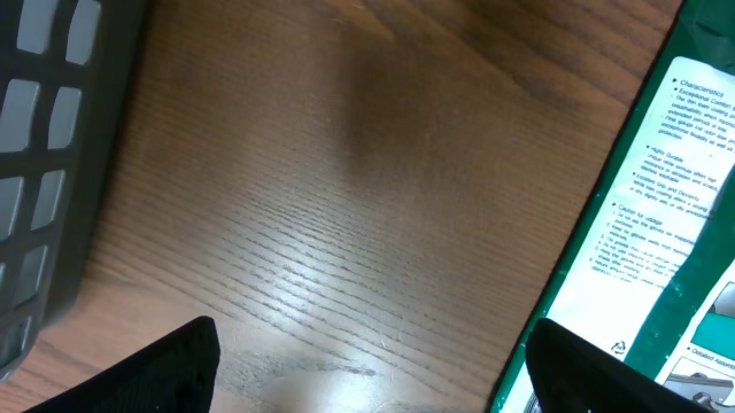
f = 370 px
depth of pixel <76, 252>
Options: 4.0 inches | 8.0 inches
8.0 inches
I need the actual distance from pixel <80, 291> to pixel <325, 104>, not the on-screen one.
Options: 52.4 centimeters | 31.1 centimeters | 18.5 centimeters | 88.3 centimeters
18.5 centimeters
